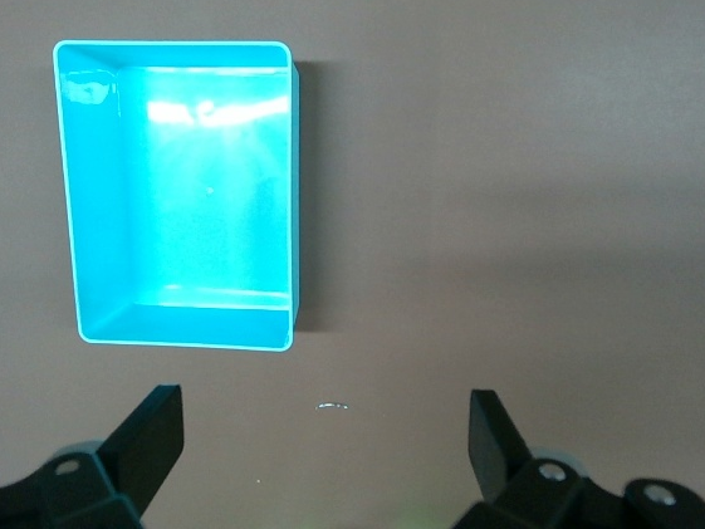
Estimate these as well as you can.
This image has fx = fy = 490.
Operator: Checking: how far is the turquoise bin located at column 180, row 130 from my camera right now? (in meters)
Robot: The depth is 0.588 meters.
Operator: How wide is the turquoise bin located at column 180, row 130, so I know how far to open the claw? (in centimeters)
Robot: roughly 24.4 centimeters
